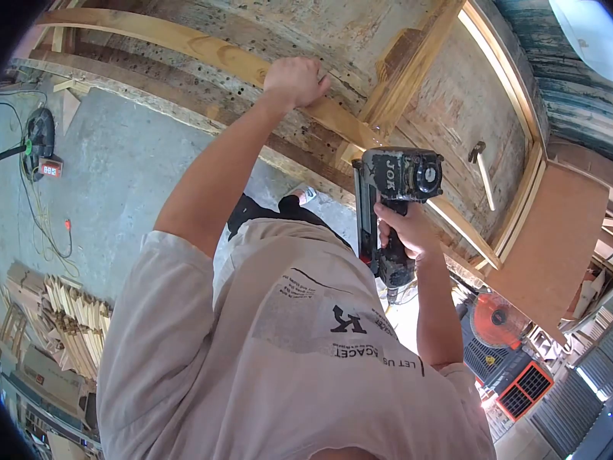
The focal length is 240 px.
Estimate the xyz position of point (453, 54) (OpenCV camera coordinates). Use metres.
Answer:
(0.448, -0.564, 0.472)

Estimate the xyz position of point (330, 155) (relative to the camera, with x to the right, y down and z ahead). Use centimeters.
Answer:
(5.2, -17.0, 51.7)

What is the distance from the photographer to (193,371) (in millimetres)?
145

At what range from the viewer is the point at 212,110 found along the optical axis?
371 mm

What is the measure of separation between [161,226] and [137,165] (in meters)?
1.117

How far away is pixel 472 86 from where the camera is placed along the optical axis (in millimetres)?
538

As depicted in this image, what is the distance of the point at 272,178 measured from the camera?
1226 mm

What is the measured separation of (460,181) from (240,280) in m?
0.778

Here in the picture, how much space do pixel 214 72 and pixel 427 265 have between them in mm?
537

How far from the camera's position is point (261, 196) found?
122.8cm

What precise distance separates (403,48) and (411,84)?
123mm

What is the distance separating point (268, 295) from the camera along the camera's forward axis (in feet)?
0.819

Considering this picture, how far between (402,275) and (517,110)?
3.233 ft

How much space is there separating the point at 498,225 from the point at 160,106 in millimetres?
1349

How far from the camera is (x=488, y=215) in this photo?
0.805 meters

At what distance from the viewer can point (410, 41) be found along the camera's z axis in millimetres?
394

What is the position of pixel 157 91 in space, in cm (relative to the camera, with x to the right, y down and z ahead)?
(-27.7, -25.1, 30.8)

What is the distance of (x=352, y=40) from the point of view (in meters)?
0.411
